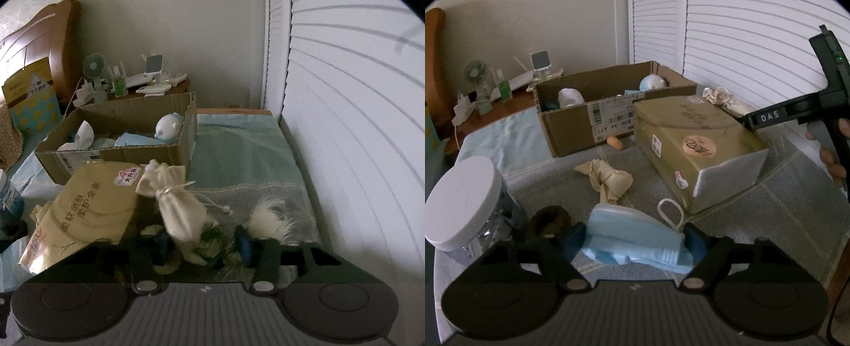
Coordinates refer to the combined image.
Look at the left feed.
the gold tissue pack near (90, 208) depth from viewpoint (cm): 13.9
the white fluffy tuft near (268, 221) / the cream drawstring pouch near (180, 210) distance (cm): 7.4
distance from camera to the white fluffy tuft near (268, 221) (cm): 15.3
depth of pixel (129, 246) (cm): 8.6
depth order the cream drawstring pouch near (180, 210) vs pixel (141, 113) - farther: pixel (141, 113)
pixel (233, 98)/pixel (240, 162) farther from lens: pixel (233, 98)
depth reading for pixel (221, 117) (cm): 34.7
